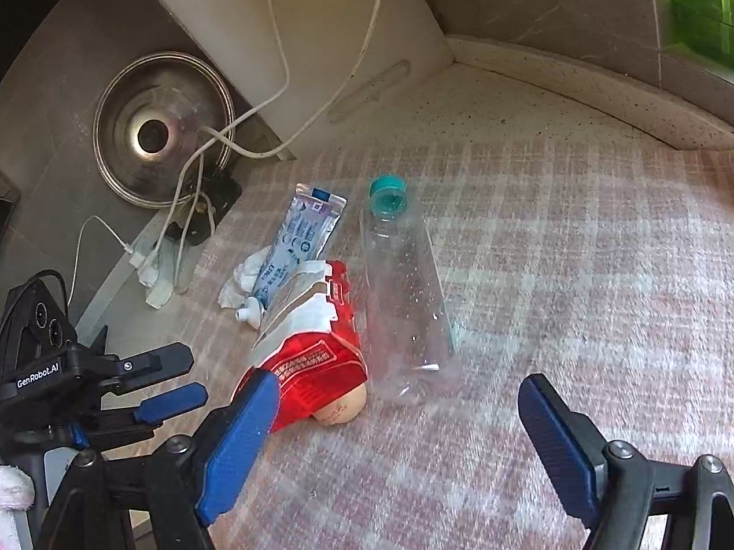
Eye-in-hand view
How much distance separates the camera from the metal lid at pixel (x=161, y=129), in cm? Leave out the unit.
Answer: 49.0
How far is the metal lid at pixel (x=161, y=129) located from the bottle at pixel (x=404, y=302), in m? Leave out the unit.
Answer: 0.548
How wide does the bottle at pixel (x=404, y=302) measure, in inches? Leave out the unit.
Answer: 2.6
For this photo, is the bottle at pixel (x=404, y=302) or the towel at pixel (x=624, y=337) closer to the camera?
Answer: towel
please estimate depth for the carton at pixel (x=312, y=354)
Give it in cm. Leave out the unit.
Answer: 17.7
